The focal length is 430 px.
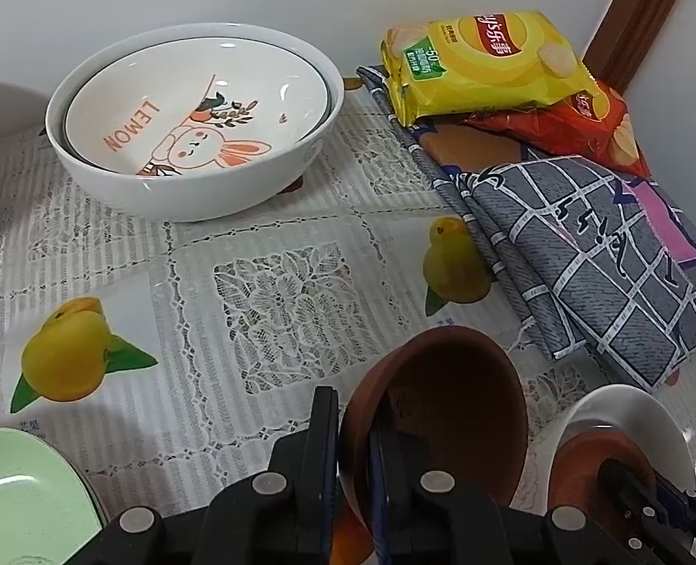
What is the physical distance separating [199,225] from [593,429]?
0.262 metres

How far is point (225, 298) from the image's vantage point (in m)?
0.232

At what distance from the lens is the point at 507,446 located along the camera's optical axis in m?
0.130

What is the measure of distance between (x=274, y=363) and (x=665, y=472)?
234 millimetres

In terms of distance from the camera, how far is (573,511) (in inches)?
2.54

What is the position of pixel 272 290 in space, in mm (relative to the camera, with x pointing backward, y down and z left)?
(-242, 4, 43)

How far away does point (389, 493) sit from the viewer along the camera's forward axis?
7.4cm

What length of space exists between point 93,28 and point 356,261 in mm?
286

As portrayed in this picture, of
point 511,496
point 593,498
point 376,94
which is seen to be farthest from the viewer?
point 376,94

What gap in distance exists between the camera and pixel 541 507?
143mm

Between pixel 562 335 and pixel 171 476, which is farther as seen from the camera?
pixel 562 335

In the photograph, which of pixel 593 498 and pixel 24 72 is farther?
pixel 24 72

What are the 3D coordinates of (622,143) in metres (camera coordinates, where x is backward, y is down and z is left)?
(-0.339, -0.138, -0.267)

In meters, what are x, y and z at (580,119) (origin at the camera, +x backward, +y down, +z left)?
(-0.341, -0.156, -0.220)

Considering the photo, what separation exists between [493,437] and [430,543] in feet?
0.248

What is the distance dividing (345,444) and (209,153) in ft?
0.786

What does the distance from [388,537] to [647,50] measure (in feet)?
2.136

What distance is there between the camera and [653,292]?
279 mm

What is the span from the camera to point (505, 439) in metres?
0.131

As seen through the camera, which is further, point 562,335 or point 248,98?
point 248,98

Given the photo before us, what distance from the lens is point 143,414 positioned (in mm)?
190

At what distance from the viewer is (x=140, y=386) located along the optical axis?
7.75 inches

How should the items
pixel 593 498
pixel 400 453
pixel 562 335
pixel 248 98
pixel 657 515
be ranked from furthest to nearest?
1. pixel 248 98
2. pixel 562 335
3. pixel 593 498
4. pixel 657 515
5. pixel 400 453
